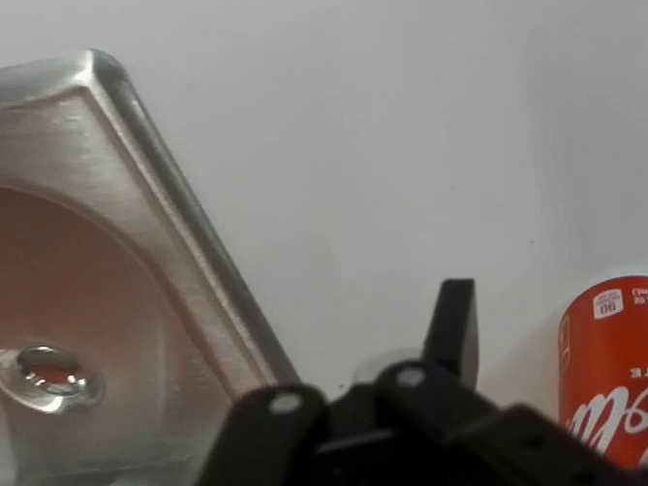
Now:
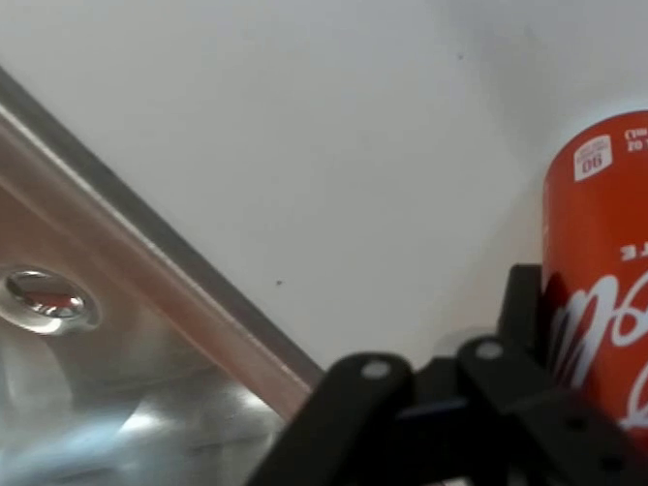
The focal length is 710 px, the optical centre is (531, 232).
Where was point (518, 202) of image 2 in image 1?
[541, 331]
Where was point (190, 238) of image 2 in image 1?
[276, 332]
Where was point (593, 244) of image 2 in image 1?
[609, 364]
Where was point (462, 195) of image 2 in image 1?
[501, 321]
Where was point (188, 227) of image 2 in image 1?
[277, 324]
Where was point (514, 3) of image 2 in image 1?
[571, 195]
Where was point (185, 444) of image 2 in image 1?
out of view
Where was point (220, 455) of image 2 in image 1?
out of view
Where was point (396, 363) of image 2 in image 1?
on the gripper
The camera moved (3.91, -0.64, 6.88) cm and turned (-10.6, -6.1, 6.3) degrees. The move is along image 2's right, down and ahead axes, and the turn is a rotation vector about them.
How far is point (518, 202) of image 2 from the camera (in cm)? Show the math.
Match in image 1: (541, 331)
Lens distortion: small
With the camera's turn undone = (541, 331) rotated by (10.6, 6.1, -6.3) degrees = (620, 194)
Disparity in x = 620 − 518 = 102 px
Pixels from centre = 620 − 531 = 89 px
Depth = (focal length × move right − pixels from centre × move ahead) / disparity = (710 × 3.91 − 89 × 6.88) / 102 = (2776.1 − 612.32) / 102 = 2163.78 / 102 = 21.2 cm
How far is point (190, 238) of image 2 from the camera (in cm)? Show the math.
Match in image 1: (276, 332)
Lens distortion: small
With the camera's turn undone = (276, 332) rotated by (10.6, 6.1, -6.3) degrees = (366, 221)
Disparity in x = 366 − 190 = 176 px
Pixels from centre = 366 − 531 = -165 px
Depth = (focal length × move right − pixels from centre × move ahead) / disparity = (710 × 3.91 − (-165) × 6.88) / 176 = (2776.1 − (-1135.2)) / 176 = 3911.3 / 176 = 22.2 cm
